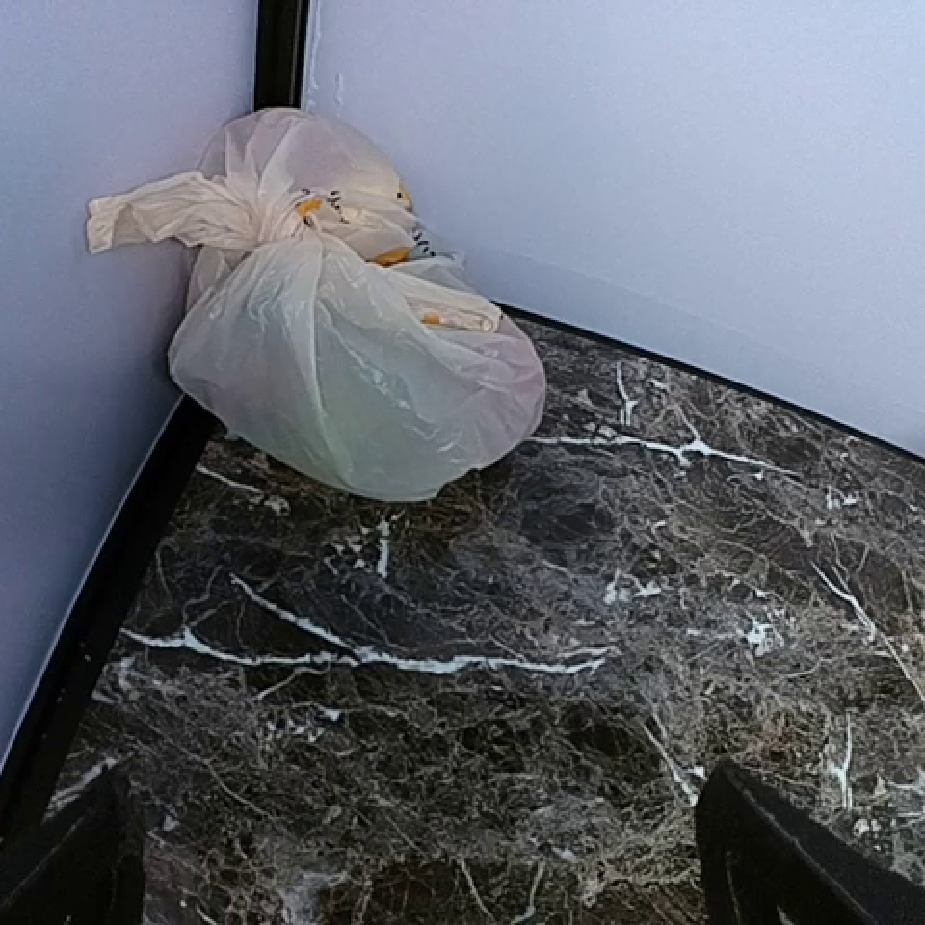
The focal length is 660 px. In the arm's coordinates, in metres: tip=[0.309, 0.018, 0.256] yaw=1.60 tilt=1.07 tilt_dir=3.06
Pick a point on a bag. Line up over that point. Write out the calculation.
Bag: pixel (349, 355)
Where the gripper would land: (326, 866)
Gap right in the picture ≈ -0.007 m, ignoring height (the point only appears right of the landing spot because of the viewpoint)
Gap up in the picture ≈ 0.238 m
Picture right, in the arm's axes = (cos(yaw), sin(yaw)) = (cos(1.60), sin(1.60)) = (-0.029, 1.000)
Picture up, in the arm's axes = (-sin(yaw), cos(yaw)) = (-1.000, -0.029)
Move = gap right · picture right + gap up · picture up = -0.007 · (-0.029, 1.000) + 0.238 · (-1.000, -0.029) = (-0.238, -0.014) m
New position = tip + move = (0.309, 0.018) + (-0.238, -0.014) = (0.071, 0.004) m
Distance to move = √((-0.238)² + (-0.014)²) = 0.238 m
Lined up before moving (within 0.02 m)? 0.238 ≥ 0.02, so no
